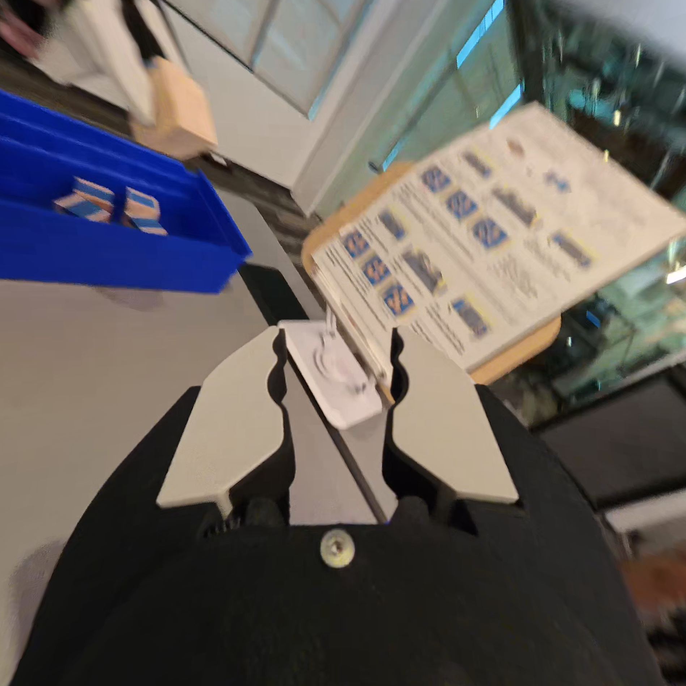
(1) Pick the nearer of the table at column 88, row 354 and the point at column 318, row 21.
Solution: The table at column 88, row 354.
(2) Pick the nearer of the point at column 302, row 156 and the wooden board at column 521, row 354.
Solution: The wooden board at column 521, row 354.
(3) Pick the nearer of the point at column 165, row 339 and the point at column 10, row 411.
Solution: The point at column 10, row 411.
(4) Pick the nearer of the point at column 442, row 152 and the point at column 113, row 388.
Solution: The point at column 113, row 388.
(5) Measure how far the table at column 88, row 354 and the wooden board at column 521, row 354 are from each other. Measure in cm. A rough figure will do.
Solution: 49 centimeters.
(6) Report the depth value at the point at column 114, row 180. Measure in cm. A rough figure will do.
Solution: 45 centimeters.
